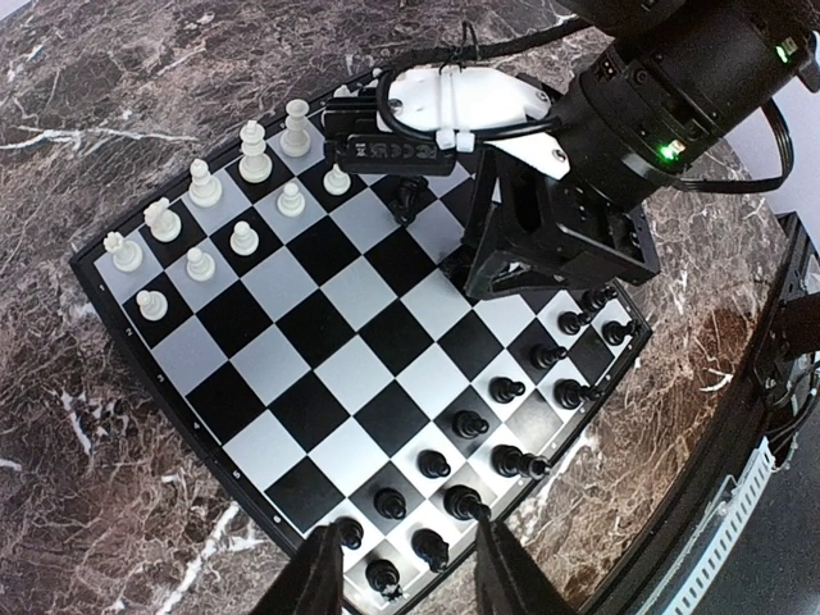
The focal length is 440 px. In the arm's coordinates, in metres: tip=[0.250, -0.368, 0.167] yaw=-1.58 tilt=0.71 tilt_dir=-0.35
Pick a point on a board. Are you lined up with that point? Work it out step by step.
Board: at (323, 361)
Spot straight below the gripper: (337, 473)
Gap right in the image ~ -0.007 m
Gap up in the image ~ 0.060 m
Image right, in the arm's axes = (cos(yaw), sin(yaw)) = (cos(-1.58), sin(-1.58)) = (-0.009, -1.000)
Image up, in the arm's axes = (-sin(yaw), cos(yaw)) = (1.000, -0.009)
Move = gap right * image right + gap up * image up = -0.007 * (-0.009, -1.000) + 0.060 * (1.000, -0.009) = (0.060, 0.006) m
Target = tip + move = (0.250, -0.368) + (0.060, 0.006) = (0.310, -0.362) m
Length of the move = sqrt(0.060**2 + 0.006**2) = 0.060 m
Lined up (within 0.02 m)? 0.060 >= 0.02, so no
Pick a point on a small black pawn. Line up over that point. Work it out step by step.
Small black pawn: at (505, 390)
Spot straight below the gripper: (337, 473)
Gap right in the image ~ 0.094 m
Gap up in the image ~ 0.043 m
Image right, in the arm's axes = (cos(yaw), sin(yaw)) = (cos(-1.58), sin(-1.58)) = (-0.009, -1.000)
Image up, in the arm's axes = (-sin(yaw), cos(yaw)) = (1.000, -0.009)
Move = gap right * image right + gap up * image up = 0.094 * (-0.009, -1.000) + 0.043 * (1.000, -0.009) = (0.042, -0.094) m
Target = tip + move = (0.250, -0.368) + (0.042, -0.094) = (0.292, -0.462) m
Length of the move = sqrt(0.042**2 + (-0.094)**2) = 0.103 m
Lined up before the move (within 0.02 m)? 0.103 >= 0.02, so no
